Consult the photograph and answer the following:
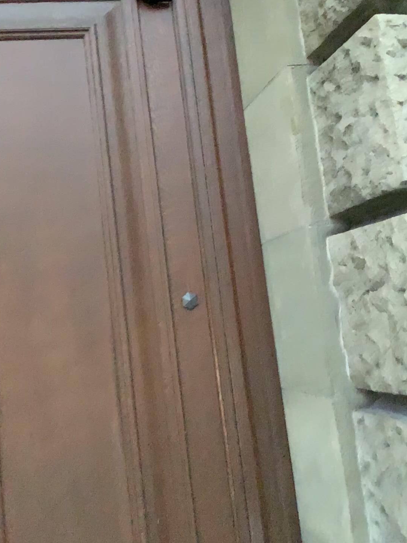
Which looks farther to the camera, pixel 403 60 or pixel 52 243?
pixel 52 243

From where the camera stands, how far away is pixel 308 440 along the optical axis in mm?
1899

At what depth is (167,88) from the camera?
7.13 feet

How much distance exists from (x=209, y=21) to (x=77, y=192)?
0.82 metres

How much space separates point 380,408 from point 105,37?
158 centimetres

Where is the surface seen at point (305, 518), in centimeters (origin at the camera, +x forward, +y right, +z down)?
(196, 32, 78)

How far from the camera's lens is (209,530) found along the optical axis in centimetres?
205

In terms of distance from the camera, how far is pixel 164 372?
2085mm

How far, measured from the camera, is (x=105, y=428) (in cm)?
202

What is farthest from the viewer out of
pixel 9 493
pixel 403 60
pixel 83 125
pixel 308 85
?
pixel 83 125

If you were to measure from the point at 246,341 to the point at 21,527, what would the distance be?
938mm

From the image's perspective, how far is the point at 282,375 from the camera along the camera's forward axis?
209 cm

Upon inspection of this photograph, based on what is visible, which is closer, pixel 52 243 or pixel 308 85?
pixel 308 85

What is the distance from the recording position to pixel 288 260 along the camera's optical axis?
1961 millimetres

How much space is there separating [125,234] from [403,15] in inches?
43.6

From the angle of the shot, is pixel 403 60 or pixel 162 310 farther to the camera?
pixel 162 310

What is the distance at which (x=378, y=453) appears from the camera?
65.5 inches

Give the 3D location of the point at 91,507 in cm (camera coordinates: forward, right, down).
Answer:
(199, -36, 77)

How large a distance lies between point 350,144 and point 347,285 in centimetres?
39

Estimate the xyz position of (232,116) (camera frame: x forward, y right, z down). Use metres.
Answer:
(2.19, 0.11, -0.57)

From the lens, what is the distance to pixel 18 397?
1.98 m

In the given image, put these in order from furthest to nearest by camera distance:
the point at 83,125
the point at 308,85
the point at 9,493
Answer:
the point at 83,125 > the point at 9,493 > the point at 308,85

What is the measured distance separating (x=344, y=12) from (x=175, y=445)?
1458mm
